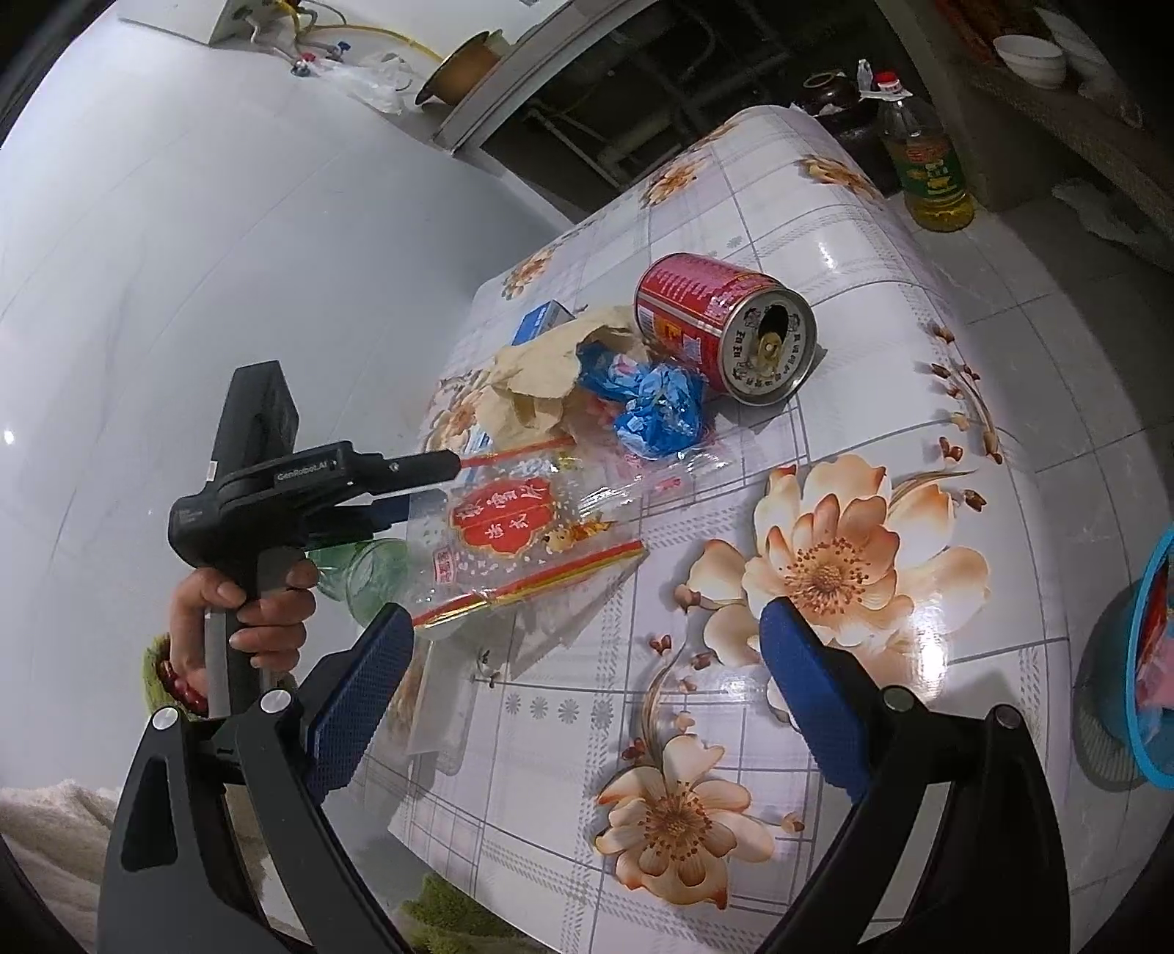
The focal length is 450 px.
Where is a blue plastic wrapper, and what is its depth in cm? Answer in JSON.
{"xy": [658, 425], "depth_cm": 23.0}
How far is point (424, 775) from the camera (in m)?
0.281
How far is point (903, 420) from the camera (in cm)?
15.5
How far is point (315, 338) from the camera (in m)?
0.532
